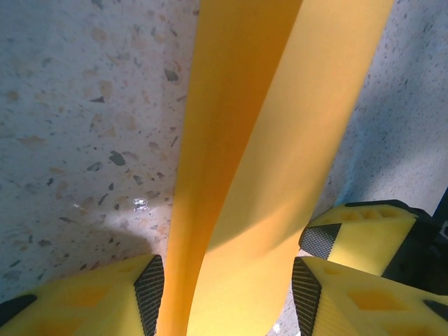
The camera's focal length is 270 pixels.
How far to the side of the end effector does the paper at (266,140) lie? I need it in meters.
It's 0.013 meters right.
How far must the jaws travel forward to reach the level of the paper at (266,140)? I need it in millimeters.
That'd be 23 millimeters.
